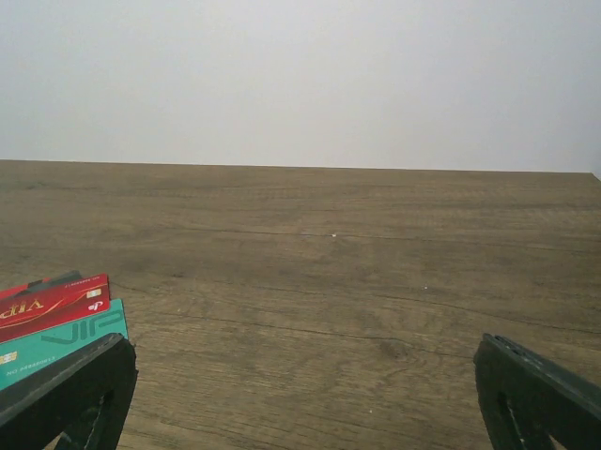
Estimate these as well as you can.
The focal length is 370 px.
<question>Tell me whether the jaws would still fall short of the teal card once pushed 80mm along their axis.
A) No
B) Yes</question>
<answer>B)</answer>
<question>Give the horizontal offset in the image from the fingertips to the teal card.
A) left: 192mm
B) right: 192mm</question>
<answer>A)</answer>
